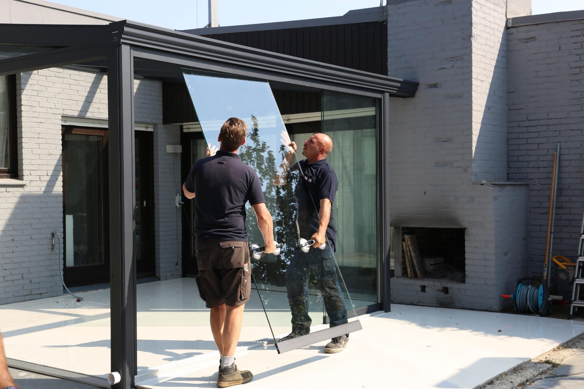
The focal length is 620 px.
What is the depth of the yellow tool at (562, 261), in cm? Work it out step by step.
Opposite edges: (555, 255), (574, 266)
Actual size parallel to the image plane ≈ 22.4 cm
Size in pixels = √((574 − 555)² + (266 − 255)²) = 22 px
Distance from the camera = focal length × actual size ÷ size in pixels = 620 × 22.4 ÷ 22 = 631.3 cm
